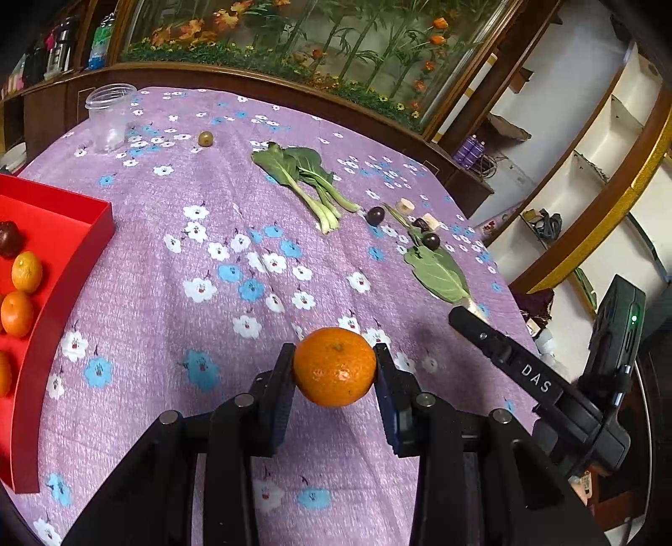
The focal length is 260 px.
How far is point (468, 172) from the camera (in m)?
1.333
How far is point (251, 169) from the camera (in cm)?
29.9
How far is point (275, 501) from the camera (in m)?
0.112
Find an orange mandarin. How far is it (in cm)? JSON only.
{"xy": [334, 367], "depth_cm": 9.6}
